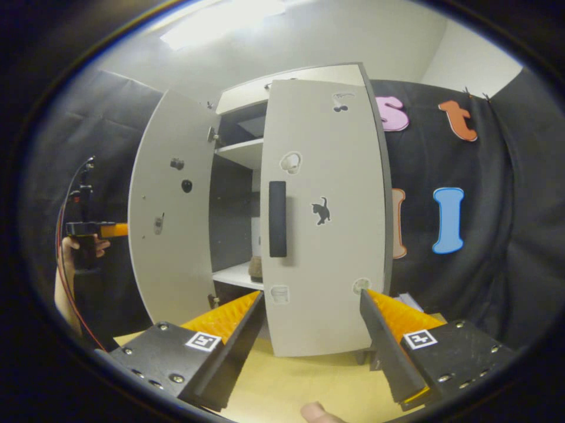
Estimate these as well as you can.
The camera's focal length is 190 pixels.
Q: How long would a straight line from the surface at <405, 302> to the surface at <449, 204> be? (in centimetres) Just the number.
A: 51.6
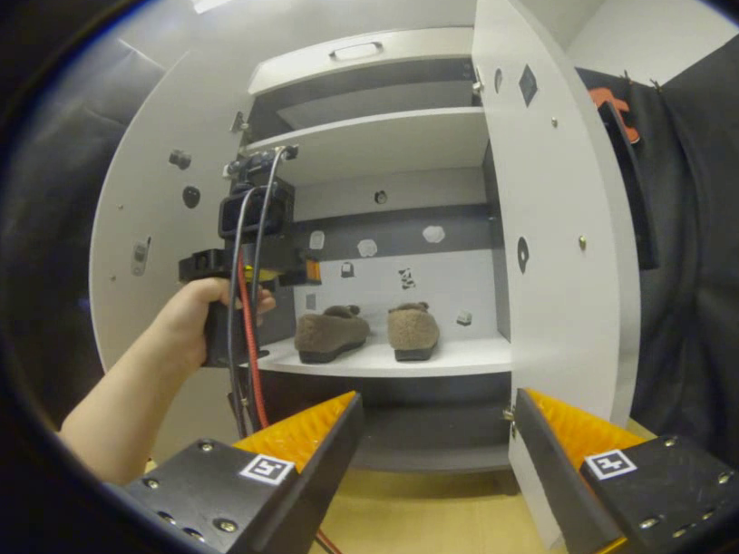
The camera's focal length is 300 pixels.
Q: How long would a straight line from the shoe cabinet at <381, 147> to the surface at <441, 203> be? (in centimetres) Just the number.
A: 22.2
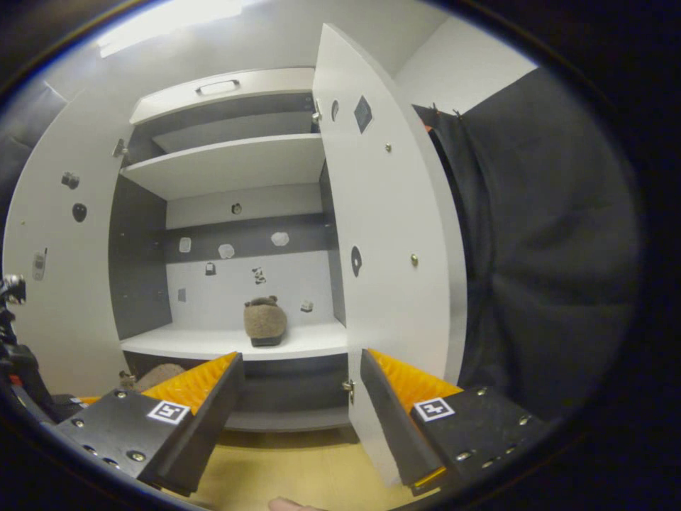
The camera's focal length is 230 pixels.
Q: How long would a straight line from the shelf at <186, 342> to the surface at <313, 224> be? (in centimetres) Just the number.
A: 50.4
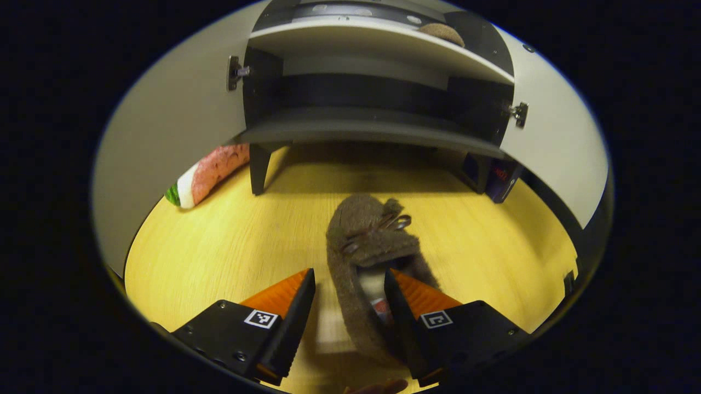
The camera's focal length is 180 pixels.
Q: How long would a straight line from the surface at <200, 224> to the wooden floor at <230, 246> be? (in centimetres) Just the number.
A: 9.8
